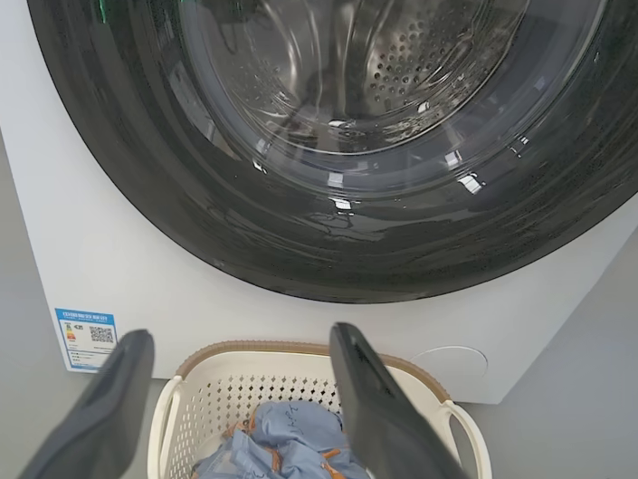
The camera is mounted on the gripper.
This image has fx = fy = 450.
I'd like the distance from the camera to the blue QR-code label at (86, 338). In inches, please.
19 inches
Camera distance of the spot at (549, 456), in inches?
23 inches
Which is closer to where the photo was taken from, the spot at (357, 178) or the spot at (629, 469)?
The spot at (357, 178)
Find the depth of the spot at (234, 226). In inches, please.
15 inches
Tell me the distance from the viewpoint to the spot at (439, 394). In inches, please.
18 inches
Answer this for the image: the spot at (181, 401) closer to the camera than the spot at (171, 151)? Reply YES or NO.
NO
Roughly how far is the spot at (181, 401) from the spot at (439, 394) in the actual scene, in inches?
10 inches
